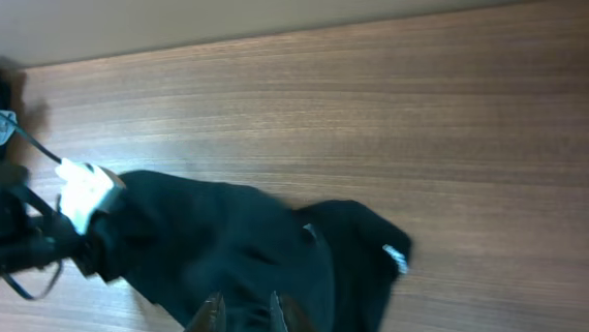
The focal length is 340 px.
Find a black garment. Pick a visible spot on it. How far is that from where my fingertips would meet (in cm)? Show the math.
Where the fingertips would meet: at (254, 308), depth ≈ 9.5 cm
Black garment: at (209, 238), depth ≈ 45.8 cm
Ahead = object depth − fingertip depth = 45.8 − 9.5 = 36.3 cm
Right of the fingertips ≈ -6.3 cm
Down from the fingertips ≈ 3.8 cm
Straight-line distance = √(ahead² + right² + down²) = √(36.3² + (-6.3)² + 3.8²) = 37.0 cm
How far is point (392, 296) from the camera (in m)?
0.394
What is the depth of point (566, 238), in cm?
36.3
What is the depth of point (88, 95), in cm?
61.5
